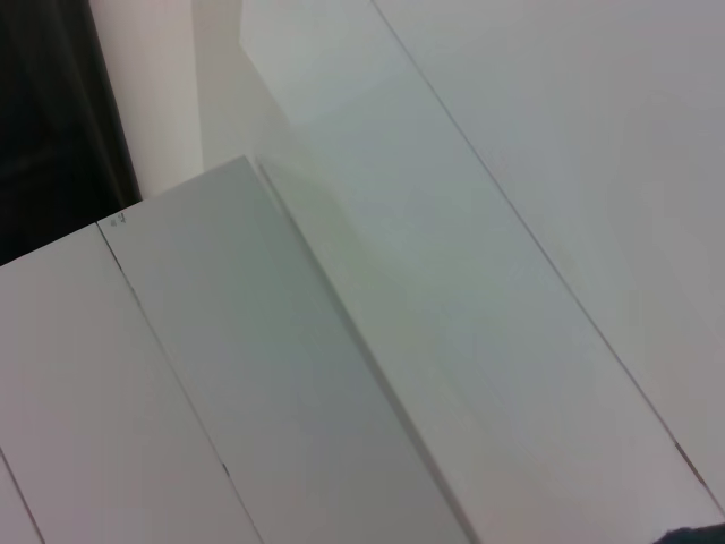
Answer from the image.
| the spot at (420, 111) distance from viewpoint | 74.4 cm |
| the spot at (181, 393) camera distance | 140.3 cm |
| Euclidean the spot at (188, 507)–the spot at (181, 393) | 22.0 cm |
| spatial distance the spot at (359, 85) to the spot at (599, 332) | 40.6 cm |
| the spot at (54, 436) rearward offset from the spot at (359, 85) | 53.3 cm |
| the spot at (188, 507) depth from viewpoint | 134.5 cm |
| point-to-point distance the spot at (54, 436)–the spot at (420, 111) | 104.4 cm |
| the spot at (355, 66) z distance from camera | 82.0 cm |
